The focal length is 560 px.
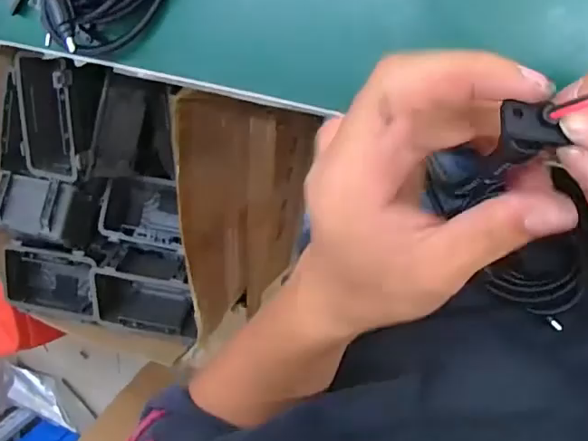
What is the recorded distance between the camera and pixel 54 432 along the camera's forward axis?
179.7cm

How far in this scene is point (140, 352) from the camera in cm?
154.5

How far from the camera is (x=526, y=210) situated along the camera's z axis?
0.504 feet

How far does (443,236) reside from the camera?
0.600 feet

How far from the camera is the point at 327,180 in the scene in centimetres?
18.0

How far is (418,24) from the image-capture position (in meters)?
0.315

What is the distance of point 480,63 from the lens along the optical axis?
0.148 metres

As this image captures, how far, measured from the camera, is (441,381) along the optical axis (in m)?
0.384
